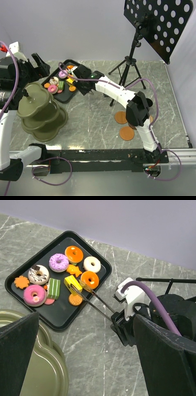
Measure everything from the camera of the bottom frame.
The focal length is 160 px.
Determine the length of the green pastry seen at (54, 288).
(A) 6.7 cm
(B) 26.4 cm
(C) 16.7 cm
(D) 10.6 cm
A

Find the true width of the pink donut seen at (35, 295).
(A) 1.2 cm
(B) 3.8 cm
(C) 6.7 cm
(D) 2.2 cm
C

Not the length, the width: how wide is the green pastry seen at (54, 288)?
(A) 7.7 cm
(B) 3.5 cm
(C) 5.2 cm
(D) 11.4 cm
B

